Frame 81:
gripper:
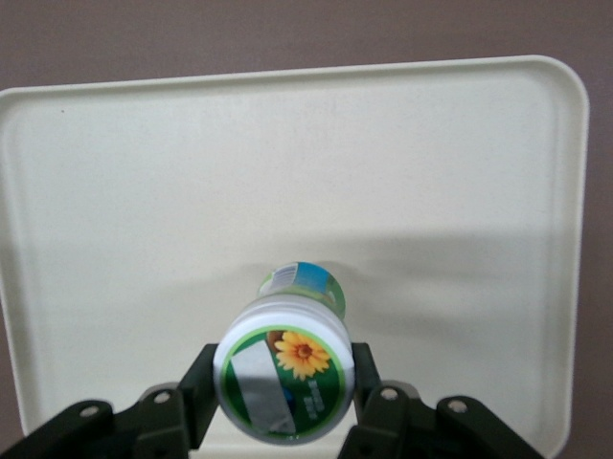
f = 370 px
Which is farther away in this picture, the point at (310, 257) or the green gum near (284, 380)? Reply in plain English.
The point at (310, 257) is the more distant one.
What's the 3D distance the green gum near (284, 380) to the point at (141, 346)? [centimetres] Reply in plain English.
Around 17.5 centimeters.
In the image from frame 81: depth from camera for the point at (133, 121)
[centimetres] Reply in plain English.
I'd estimate 24.2 centimeters.
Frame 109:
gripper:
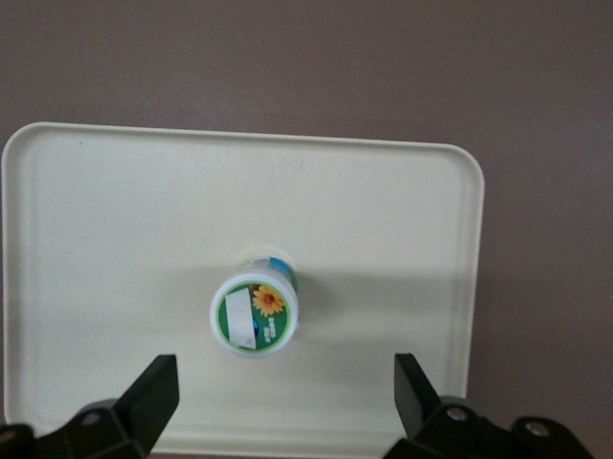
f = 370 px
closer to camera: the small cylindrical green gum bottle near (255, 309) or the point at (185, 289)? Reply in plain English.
The nearer one is the small cylindrical green gum bottle near (255, 309).
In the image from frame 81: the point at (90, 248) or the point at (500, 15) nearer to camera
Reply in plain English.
Closer: the point at (500, 15)
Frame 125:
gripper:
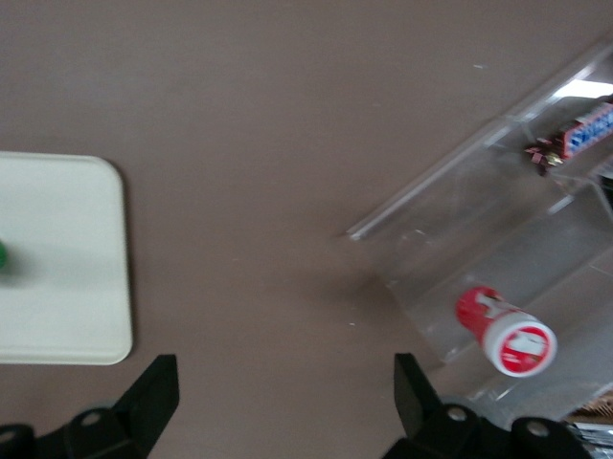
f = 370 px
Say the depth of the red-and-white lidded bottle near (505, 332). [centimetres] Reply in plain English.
I'd estimate 30.7 centimeters.
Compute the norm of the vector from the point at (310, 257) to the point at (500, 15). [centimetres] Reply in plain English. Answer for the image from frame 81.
Best guess: 19.0 centimeters.
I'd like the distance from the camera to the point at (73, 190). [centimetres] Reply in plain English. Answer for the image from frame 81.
It's about 25.1 centimeters away.
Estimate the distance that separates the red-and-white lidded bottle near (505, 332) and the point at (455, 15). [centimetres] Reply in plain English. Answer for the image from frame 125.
Estimated: 33.8 centimeters.
